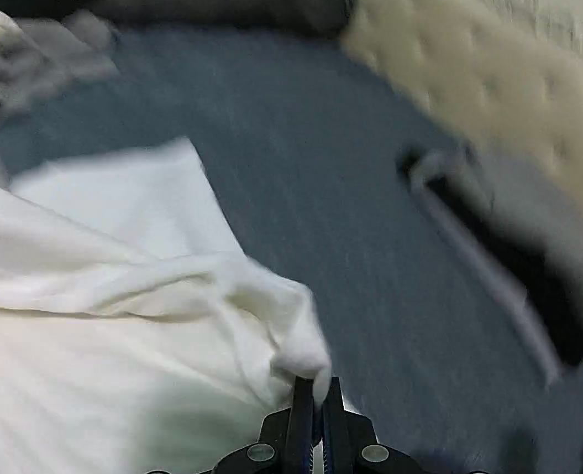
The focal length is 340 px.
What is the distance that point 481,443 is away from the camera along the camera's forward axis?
0.704ft

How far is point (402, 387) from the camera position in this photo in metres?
0.240

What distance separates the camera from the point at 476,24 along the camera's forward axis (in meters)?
0.557

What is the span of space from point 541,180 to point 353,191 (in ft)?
0.916

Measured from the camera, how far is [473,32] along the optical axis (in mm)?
568

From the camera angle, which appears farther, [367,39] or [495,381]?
[367,39]

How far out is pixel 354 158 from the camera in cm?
46.7

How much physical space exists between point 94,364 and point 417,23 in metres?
0.873

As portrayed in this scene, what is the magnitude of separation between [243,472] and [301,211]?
0.990 feet

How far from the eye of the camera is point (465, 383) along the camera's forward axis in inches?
10.08

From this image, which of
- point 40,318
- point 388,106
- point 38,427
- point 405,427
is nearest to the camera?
point 38,427

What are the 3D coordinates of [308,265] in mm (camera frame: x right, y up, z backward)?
(15, -25, -301)

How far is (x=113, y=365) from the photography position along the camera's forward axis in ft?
0.528

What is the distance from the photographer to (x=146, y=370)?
159mm

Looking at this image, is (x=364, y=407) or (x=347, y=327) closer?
(x=364, y=407)

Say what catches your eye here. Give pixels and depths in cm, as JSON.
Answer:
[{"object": "white garment", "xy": [66, 349], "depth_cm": 16.3}]

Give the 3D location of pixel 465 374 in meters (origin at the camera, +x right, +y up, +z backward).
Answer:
(0.158, -0.120, -0.263)

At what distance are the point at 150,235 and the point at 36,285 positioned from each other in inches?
3.89
